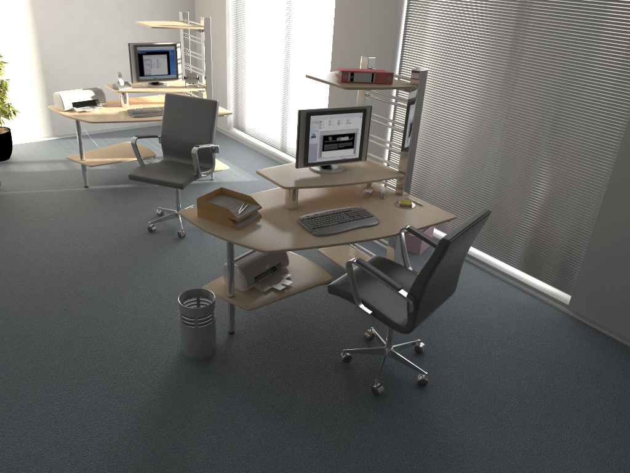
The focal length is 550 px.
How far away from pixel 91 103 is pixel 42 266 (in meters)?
1.96

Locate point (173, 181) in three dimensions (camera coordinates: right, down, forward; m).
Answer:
(-1.09, -0.43, 4.23)

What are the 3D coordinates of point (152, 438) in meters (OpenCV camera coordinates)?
(-0.79, 0.99, 2.67)

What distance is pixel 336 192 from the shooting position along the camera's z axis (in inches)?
146

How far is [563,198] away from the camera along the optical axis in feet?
12.4

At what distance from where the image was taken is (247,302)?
10.7ft

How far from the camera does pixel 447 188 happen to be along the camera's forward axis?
4.59 metres

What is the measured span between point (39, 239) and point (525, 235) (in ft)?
12.5

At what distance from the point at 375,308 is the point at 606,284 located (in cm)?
179

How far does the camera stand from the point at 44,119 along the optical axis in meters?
6.48

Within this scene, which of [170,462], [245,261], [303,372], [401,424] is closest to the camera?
[170,462]

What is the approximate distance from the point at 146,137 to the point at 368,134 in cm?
193

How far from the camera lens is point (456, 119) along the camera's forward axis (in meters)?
4.35

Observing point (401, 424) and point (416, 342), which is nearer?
point (401, 424)

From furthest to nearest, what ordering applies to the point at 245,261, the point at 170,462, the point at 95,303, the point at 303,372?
the point at 95,303
the point at 245,261
the point at 303,372
the point at 170,462

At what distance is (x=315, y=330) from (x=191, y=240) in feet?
5.06

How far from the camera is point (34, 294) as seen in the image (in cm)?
370

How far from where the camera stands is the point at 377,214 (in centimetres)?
342

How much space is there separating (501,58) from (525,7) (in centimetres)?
36

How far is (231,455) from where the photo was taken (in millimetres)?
2613

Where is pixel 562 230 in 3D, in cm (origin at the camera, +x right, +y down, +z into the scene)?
(175, -4, 386)

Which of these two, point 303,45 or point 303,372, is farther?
point 303,45

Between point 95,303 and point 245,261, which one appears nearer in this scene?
point 245,261
